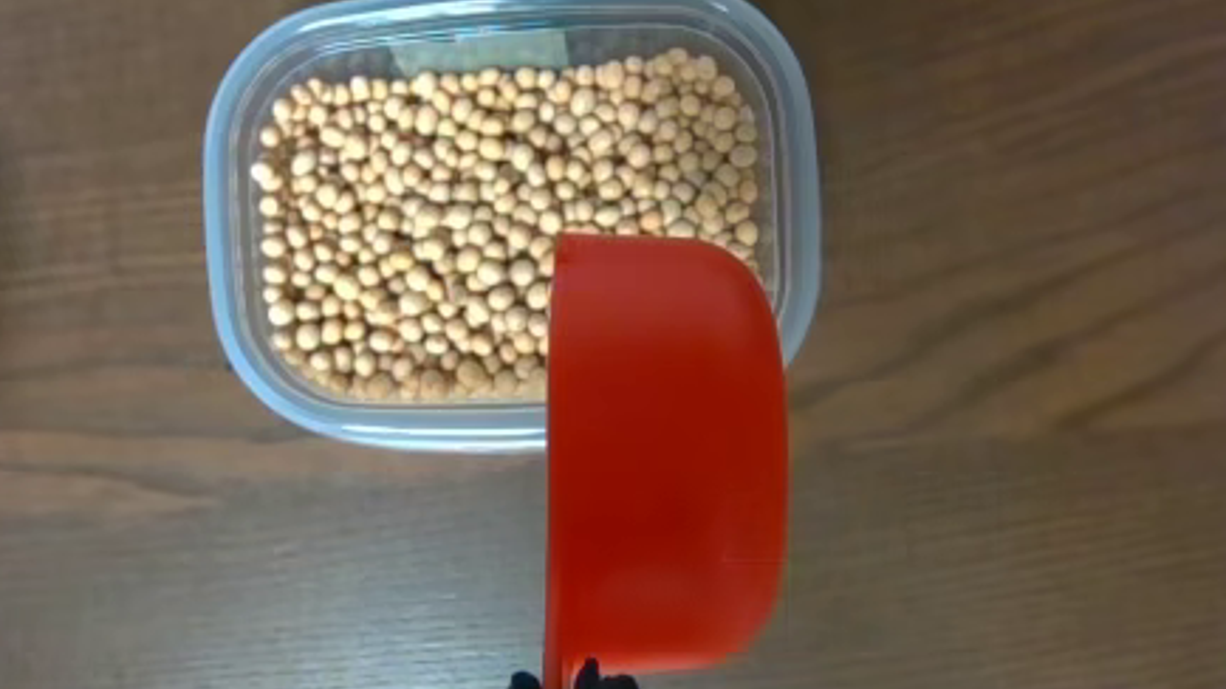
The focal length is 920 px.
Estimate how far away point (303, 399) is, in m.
0.244
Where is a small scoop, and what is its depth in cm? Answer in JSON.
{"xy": [668, 441], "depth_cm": 9.4}
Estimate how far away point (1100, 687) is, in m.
0.304
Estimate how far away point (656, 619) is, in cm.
9.5
